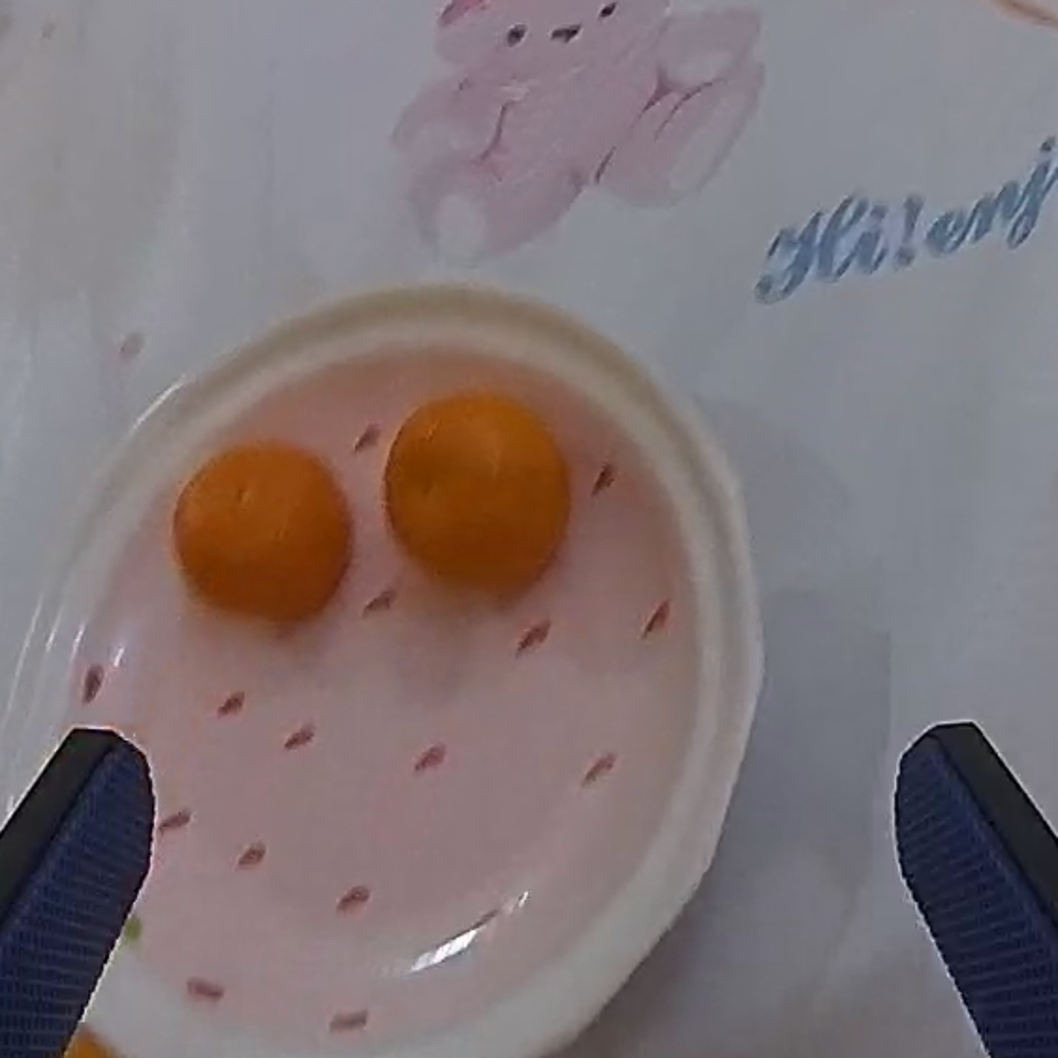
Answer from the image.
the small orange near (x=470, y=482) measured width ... 1.6 inches
